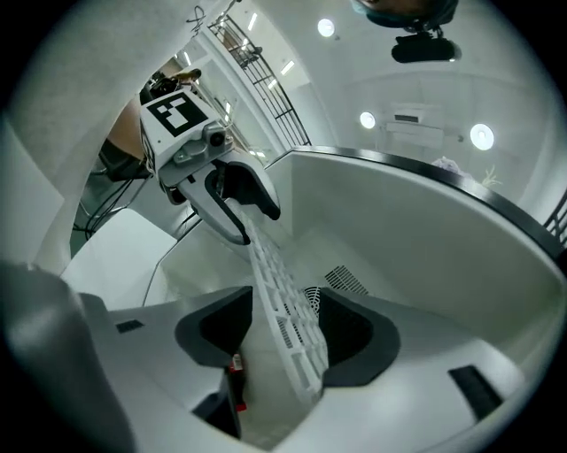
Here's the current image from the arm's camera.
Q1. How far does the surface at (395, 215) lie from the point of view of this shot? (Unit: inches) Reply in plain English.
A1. The z-distance from the camera to the surface at (395, 215) is 4.3 inches.

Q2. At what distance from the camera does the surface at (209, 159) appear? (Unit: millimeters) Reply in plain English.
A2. The distance from the camera to the surface at (209, 159) is 138 millimeters.

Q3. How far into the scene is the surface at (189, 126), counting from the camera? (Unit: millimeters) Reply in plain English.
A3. The estimated depth of the surface at (189, 126) from the camera is 106 millimeters.

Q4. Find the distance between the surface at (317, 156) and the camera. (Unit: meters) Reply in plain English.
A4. The surface at (317, 156) has a depth from the camera of 0.175 meters.

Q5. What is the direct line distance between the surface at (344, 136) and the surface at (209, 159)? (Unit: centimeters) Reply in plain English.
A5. As the crow flies, the surface at (344, 136) to the surface at (209, 159) is 609.9 centimeters.

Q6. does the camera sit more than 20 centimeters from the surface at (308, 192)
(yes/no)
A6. yes

